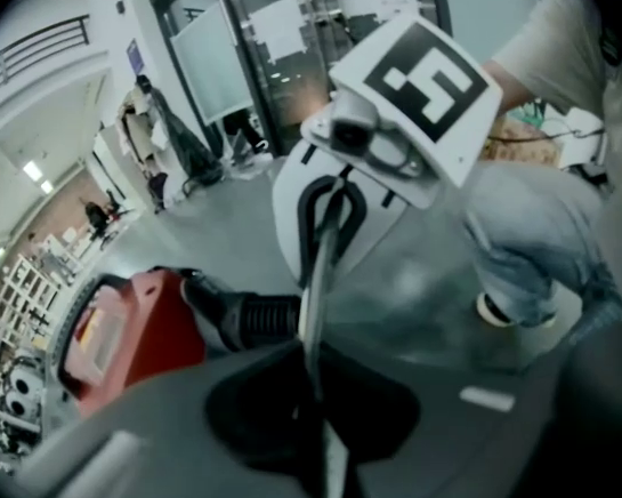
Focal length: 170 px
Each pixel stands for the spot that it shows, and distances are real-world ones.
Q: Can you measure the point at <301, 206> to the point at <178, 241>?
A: 134.0cm
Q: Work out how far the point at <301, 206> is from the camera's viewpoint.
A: 12.7cm
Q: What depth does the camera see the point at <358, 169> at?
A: 11.7cm
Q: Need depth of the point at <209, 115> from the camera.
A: 166.8cm
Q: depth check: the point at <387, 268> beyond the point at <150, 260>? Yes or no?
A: No
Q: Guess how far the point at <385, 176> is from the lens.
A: 11.5cm
